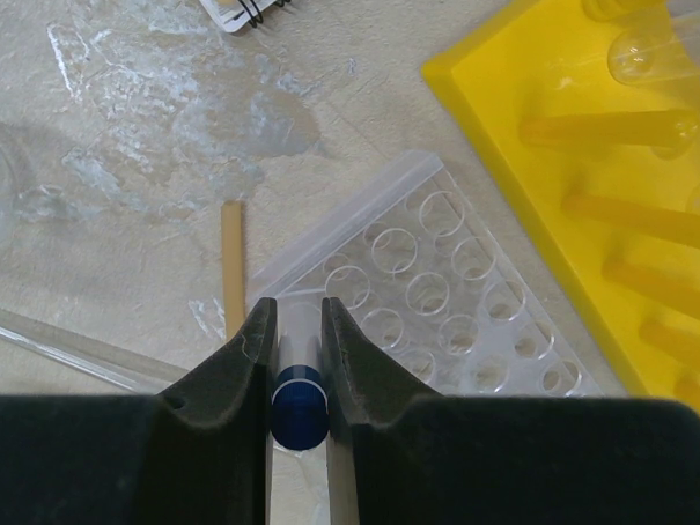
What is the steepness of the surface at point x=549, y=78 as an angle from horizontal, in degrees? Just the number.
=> 1
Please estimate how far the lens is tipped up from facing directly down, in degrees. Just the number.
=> 17
